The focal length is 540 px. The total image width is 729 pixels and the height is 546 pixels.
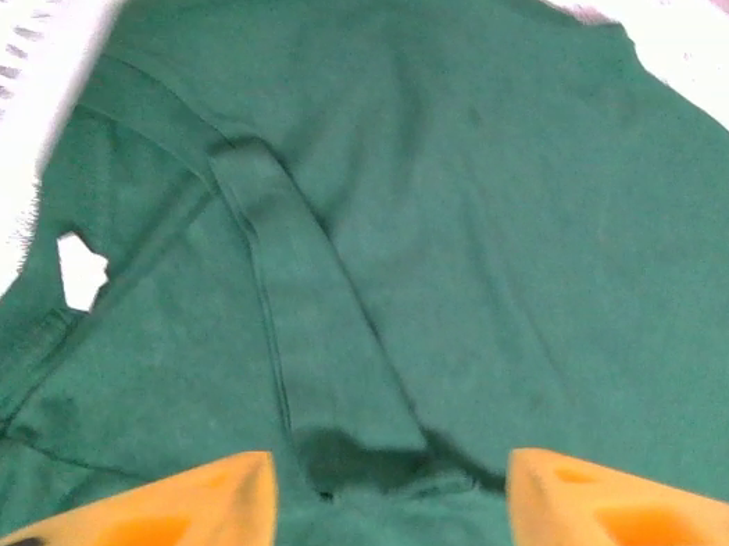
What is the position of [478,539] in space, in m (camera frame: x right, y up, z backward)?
(0.066, -0.154, -0.308)

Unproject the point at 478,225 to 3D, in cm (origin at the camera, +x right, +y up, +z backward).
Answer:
(6.6, 2.7, -31.2)

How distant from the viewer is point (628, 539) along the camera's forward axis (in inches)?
2.80

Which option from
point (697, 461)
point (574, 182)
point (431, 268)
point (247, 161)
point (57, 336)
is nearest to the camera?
point (57, 336)

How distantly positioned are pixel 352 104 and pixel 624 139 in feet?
0.61

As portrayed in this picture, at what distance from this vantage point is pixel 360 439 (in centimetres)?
28.5

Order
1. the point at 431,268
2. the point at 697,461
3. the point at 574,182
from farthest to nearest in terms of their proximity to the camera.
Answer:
the point at 697,461 → the point at 574,182 → the point at 431,268

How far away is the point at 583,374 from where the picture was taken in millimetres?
335

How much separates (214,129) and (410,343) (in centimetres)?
15.0

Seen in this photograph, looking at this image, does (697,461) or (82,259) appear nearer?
(82,259)

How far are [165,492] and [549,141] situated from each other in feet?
1.02

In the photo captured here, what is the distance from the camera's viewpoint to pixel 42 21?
24.1cm

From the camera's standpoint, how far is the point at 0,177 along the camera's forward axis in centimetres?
23.6

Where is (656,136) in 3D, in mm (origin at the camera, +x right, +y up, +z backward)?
(197, 92, -358)

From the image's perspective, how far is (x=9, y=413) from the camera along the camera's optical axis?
235mm

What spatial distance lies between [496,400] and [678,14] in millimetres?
296

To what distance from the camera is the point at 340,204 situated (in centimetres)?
28.6

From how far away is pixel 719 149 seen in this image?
14.84 inches

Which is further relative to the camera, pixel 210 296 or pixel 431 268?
pixel 431 268

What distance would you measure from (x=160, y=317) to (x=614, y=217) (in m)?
0.28

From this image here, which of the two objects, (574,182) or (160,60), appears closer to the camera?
(160,60)

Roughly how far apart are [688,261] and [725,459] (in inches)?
5.72

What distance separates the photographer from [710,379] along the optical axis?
37.0 cm
